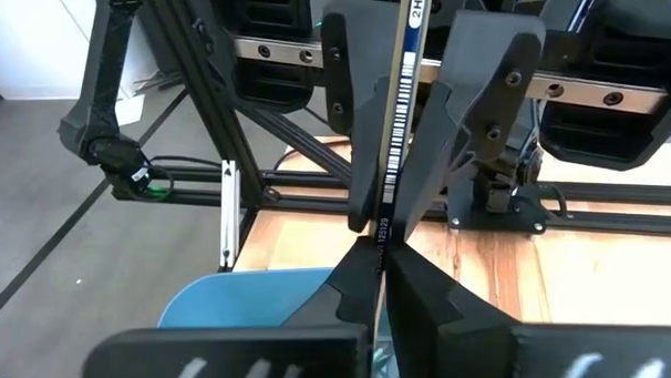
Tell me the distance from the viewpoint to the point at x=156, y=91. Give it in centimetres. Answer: 288.3cm
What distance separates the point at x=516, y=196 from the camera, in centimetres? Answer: 49.2cm
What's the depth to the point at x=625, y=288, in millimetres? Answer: 415mm
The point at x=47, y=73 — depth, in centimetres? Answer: 282.2cm
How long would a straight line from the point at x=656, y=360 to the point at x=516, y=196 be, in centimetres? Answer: 50.9cm
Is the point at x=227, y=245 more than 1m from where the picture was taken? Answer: Nope
